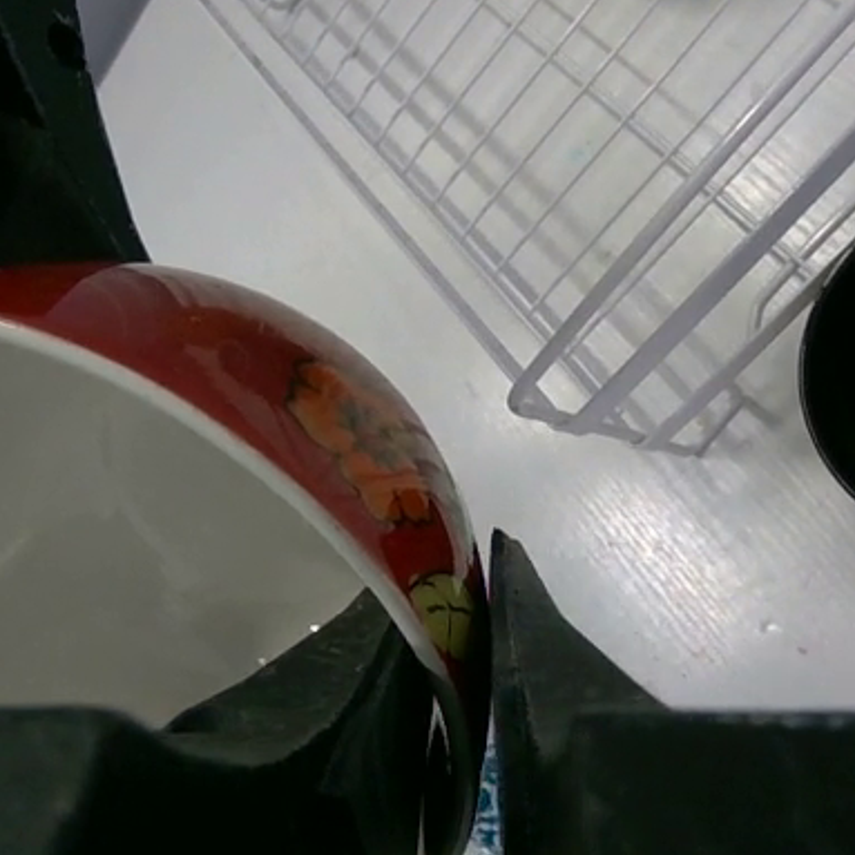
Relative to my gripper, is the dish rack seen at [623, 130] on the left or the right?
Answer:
right
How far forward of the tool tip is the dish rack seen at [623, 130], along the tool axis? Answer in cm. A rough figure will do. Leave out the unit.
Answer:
29
